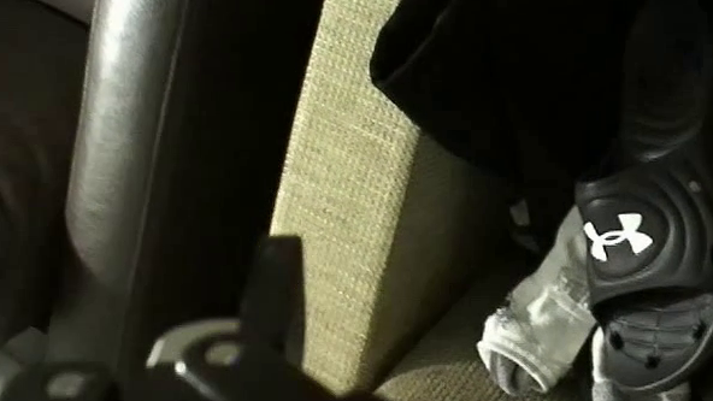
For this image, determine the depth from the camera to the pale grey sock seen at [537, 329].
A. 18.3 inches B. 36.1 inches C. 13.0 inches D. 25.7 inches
D. 25.7 inches
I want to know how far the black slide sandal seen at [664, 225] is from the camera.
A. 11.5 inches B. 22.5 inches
B. 22.5 inches
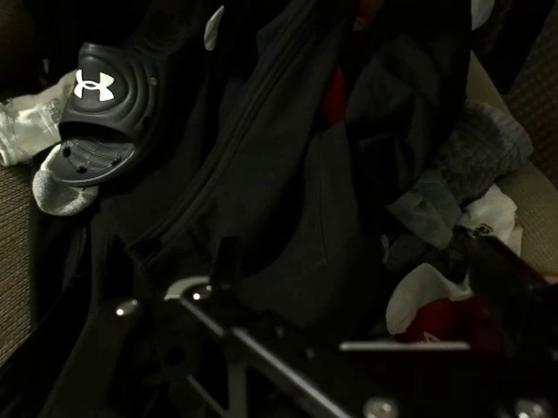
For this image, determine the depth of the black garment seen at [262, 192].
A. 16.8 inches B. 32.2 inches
A. 16.8 inches
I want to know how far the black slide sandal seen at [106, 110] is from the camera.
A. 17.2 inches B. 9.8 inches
A. 17.2 inches
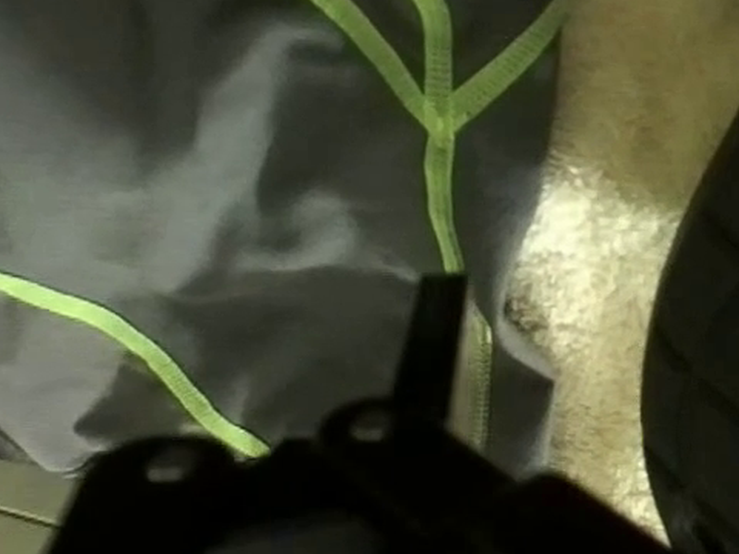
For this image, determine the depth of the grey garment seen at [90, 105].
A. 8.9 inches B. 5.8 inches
A. 8.9 inches
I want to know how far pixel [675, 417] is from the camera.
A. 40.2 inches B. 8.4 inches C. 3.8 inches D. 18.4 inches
B. 8.4 inches
